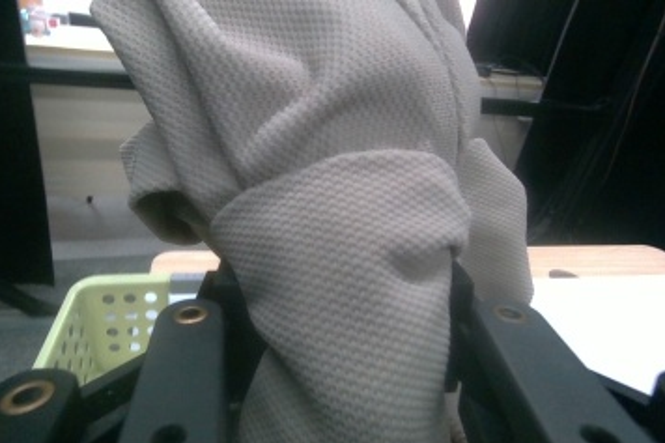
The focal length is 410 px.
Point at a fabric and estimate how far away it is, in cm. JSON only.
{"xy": [340, 232], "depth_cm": 6.7}
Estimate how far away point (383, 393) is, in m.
0.064
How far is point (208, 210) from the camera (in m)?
0.079
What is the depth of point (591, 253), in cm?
60.9
